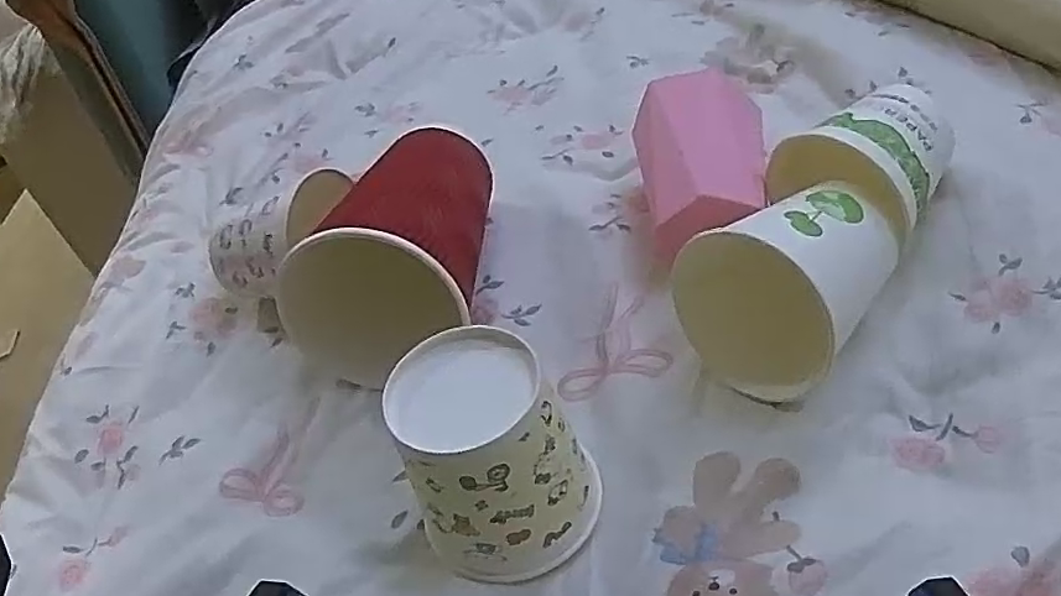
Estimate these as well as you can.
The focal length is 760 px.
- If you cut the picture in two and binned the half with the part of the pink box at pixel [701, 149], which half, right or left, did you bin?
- right
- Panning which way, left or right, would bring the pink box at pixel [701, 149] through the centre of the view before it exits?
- right
